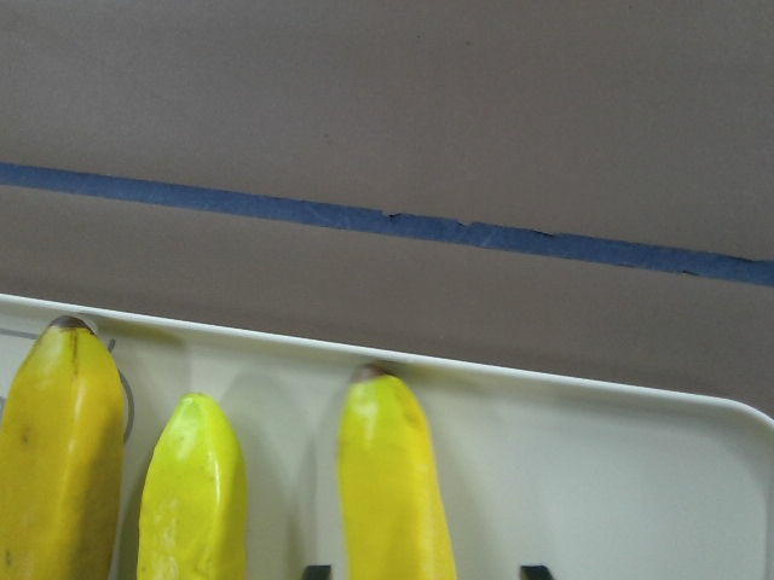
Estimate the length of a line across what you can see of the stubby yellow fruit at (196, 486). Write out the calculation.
Real size ≈ 3.4 cm
Edges: (144, 486), (246, 486)
Size in pixels = 246 - 144 = 102 px
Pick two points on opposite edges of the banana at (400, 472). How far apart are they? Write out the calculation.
Real size ≈ 3.2 cm
Edges: (339, 480), (434, 469)
Size in pixels = √((434 - 339)² + (480 - 469)²) = 96 px
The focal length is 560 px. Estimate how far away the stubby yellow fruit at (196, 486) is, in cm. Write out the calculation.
Distance from the camera = focal length × real size / size in pixels = 560 × 3.4 / 102 = 18.7 cm
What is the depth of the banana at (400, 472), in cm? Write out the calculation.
Distance from the camera = focal length × real size / size in pixels = 560 × 3.2 / 96 = 18.7 cm
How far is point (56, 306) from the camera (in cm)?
23.0
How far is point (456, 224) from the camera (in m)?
0.226
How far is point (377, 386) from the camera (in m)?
0.195
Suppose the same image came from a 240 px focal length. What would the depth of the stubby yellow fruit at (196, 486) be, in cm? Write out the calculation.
Distance from the camera = focal length × real size / size in pixels = 240 × 3.4 / 102 = 8.0 cm
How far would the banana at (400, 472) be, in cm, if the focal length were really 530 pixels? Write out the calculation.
Distance from the camera = focal length × real size / size in pixels = 530 × 3.2 / 96 = 17.7 cm
